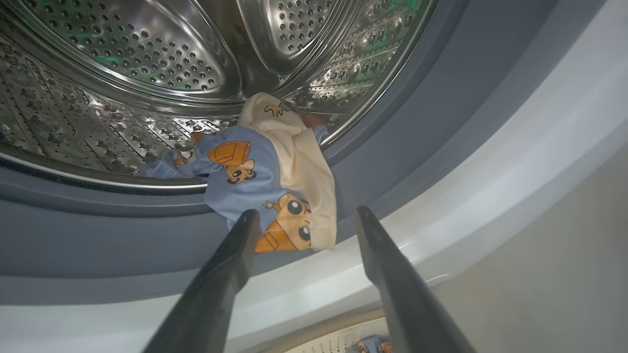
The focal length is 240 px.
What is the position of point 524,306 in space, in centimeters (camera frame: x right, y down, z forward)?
(35.5, 22.9, 39.5)

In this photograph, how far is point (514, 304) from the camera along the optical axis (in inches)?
15.69

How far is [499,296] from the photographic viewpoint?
40.8cm

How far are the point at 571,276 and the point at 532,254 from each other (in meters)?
0.07

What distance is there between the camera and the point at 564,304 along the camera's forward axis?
15.46 inches

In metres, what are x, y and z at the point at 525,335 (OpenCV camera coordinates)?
(0.336, 0.262, 0.369)

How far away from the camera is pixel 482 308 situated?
398 mm

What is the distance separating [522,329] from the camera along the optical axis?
375 mm

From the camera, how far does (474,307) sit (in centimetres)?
40.0

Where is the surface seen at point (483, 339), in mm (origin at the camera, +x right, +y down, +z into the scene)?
(265, 265, 370)

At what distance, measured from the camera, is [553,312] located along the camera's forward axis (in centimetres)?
38.6

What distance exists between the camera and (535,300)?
0.40m

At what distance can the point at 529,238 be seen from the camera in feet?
1.54
